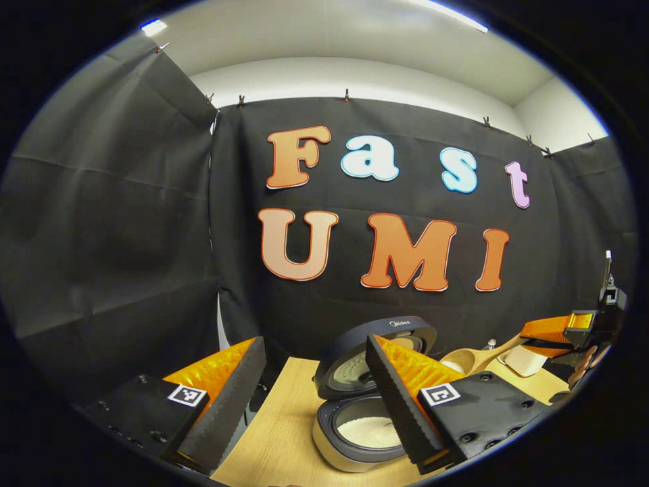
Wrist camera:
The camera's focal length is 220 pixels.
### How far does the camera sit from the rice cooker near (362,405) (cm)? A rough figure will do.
Approximately 34 cm

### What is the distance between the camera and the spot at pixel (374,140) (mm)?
Approximately 798 mm

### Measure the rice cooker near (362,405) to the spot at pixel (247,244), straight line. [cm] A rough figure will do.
Approximately 84 cm

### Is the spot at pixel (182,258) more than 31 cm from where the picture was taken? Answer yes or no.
Yes

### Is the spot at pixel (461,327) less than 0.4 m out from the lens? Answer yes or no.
No

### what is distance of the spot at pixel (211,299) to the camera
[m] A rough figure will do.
Approximately 0.87 m

